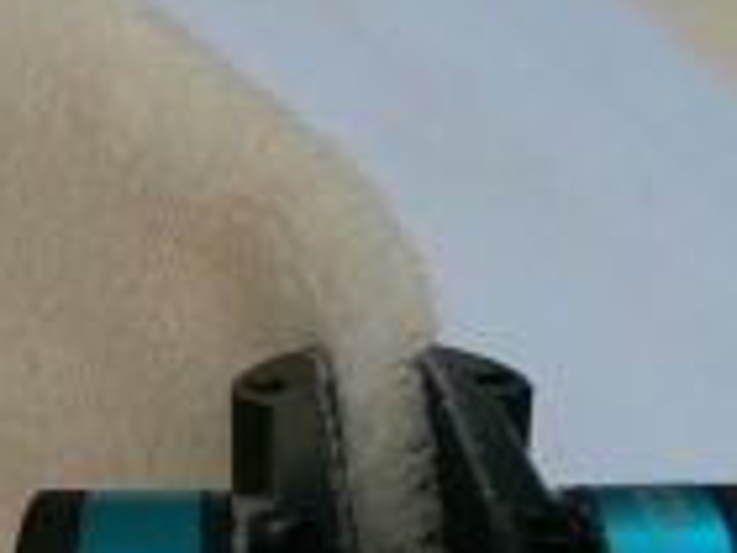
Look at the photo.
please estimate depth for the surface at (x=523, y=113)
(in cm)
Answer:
27.0
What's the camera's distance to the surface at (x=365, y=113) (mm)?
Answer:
264
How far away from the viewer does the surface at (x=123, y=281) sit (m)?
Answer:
0.165
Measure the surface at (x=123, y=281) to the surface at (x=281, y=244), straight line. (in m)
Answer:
0.034
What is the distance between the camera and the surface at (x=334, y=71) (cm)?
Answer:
27.0
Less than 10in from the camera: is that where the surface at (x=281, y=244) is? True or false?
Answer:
True.
